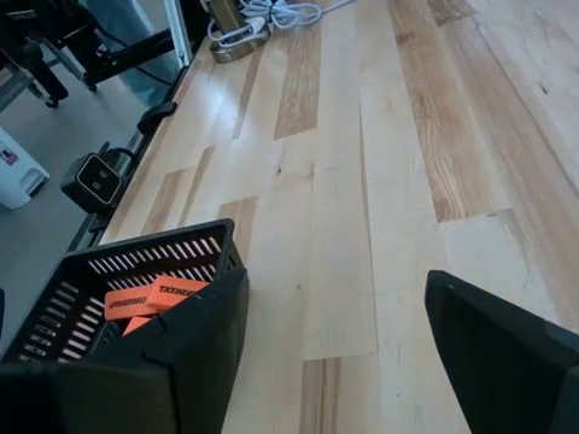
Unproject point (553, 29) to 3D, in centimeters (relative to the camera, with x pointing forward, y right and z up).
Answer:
(32.6, 22.6, 16.1)

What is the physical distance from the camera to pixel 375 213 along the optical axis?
0.271m

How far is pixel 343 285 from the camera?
244 millimetres

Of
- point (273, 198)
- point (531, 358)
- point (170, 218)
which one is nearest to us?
point (531, 358)

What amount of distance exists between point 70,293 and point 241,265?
0.435ft

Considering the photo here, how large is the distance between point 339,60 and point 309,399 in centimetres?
36.7

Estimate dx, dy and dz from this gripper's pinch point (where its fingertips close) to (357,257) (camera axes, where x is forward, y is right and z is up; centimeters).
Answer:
(14.4, 3.1, -0.7)

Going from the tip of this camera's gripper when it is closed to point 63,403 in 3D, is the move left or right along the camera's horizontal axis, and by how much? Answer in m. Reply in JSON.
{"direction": "left", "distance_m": 0.035}

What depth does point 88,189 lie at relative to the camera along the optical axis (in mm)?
401

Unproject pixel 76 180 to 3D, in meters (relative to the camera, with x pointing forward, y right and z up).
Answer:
(0.392, -0.211, 0.037)

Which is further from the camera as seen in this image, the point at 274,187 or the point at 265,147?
the point at 265,147

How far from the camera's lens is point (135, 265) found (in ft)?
0.939

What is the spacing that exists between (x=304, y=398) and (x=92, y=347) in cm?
17.5

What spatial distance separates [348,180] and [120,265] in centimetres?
18.3

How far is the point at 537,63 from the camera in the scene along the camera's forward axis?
30.7cm

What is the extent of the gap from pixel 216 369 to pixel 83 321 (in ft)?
0.846

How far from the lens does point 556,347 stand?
6.1 cm

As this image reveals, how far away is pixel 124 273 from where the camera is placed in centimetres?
29.3

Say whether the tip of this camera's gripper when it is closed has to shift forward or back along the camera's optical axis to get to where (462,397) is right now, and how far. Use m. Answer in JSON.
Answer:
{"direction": "back", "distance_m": 0.024}

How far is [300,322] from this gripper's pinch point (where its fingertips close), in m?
0.137

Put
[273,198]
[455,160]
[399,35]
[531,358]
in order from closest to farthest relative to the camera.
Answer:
1. [531,358]
2. [455,160]
3. [273,198]
4. [399,35]

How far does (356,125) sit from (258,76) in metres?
0.206

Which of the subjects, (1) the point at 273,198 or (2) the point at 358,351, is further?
(1) the point at 273,198

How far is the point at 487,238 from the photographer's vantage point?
224 mm

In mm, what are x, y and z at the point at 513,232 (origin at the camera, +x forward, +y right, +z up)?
(220, 129, -9)

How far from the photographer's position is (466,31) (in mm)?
378
